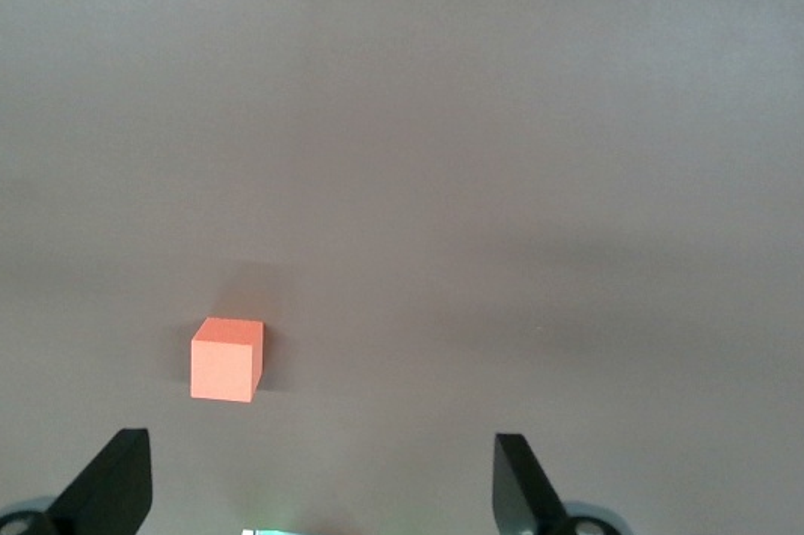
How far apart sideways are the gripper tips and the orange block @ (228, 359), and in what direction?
left 12.0 centimeters

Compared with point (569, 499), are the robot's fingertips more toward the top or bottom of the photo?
top

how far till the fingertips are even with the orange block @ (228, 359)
40.0 centimeters

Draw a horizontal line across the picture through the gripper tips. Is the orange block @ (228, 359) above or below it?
above

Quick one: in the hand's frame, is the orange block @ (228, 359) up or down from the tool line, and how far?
down 11.3 centimeters

